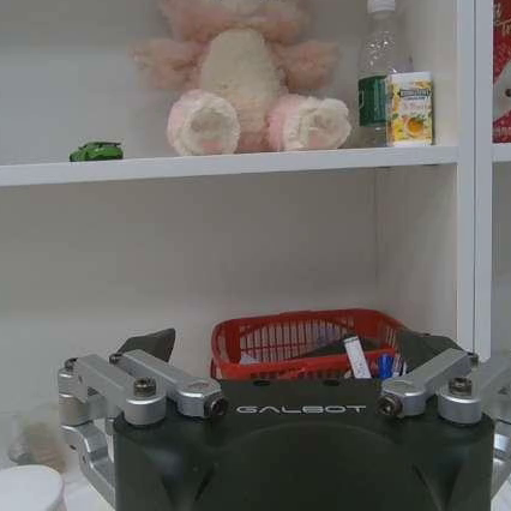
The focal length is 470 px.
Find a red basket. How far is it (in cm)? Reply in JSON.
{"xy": [272, 340], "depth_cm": 71.2}
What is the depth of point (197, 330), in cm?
70.9
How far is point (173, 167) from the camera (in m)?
0.44
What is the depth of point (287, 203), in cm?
70.3
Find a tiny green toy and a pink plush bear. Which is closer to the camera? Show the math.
Tiny green toy: pixel (96, 150), depth ~ 50.4 cm
Pink plush bear: pixel (234, 12), depth ~ 55.7 cm
Comparison: 50.4 < 55.7
Closer: tiny green toy
